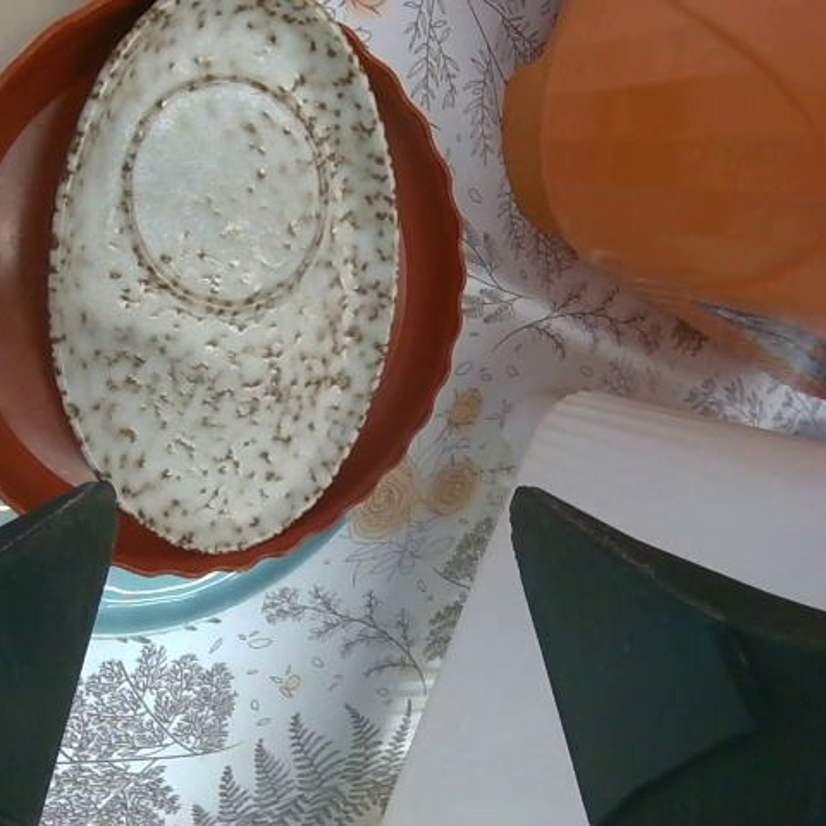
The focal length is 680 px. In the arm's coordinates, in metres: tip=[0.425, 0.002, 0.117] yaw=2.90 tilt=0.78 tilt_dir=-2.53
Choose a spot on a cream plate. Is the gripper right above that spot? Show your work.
Cream plate: pixel (222, 283)
Spot straight below the gripper: (176, 409)
Gap right in the image ≈ 0.017 m
Gap up in the image ≈ 0.038 m
Image right, in the arm's axes = (cos(yaw), sin(yaw)) = (cos(2.90), sin(2.90)) = (-0.971, 0.239)
Image up, in the arm's axes = (-sin(yaw), cos(yaw)) = (-0.239, -0.971)
Move = gap right * image right + gap up * image up = 0.017 * (-0.971, 0.239) + 0.038 * (-0.239, -0.971) = (-0.026, -0.033) m
New position = tip + move = (0.425, 0.002) + (-0.026, -0.033) = (0.399, -0.031) m
Length of the move = sqrt((-0.026)^2 + (-0.033)^2) = 0.042 m
Lined up (within 0.02 m)? 0.042 >= 0.02, so no
